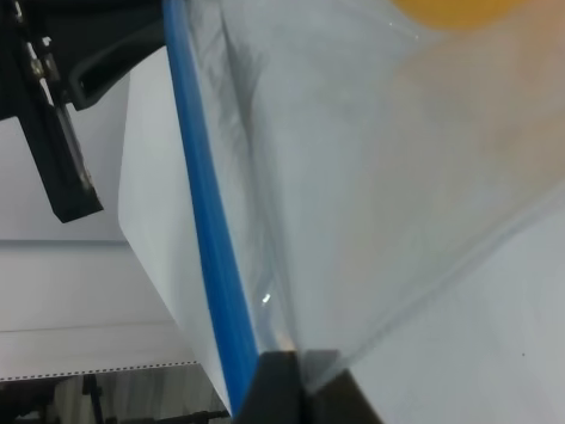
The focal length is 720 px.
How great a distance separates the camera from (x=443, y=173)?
11.30 inches

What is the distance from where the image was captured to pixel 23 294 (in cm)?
118.7

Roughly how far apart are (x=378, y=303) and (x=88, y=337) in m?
1.048

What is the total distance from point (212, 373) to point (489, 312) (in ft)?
0.963

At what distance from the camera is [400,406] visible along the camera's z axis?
30.8cm

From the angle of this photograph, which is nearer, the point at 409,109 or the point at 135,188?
the point at 409,109

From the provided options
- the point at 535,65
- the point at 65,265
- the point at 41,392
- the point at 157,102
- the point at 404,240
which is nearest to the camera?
the point at 535,65

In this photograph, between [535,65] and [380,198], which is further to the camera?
[380,198]

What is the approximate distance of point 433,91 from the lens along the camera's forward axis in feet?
0.963

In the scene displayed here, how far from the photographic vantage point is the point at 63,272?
1186 millimetres

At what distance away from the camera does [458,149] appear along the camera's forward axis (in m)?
0.281

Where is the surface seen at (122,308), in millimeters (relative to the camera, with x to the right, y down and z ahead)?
(-283, 171, 1270)

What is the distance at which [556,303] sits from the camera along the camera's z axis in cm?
23.5

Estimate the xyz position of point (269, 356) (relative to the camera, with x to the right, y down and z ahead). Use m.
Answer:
(-0.002, 0.023, 0.112)

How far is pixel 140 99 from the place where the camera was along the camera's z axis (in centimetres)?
69.2

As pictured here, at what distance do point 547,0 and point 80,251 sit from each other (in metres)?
1.027

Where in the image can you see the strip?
(209, 251)

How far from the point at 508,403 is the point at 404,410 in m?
0.062
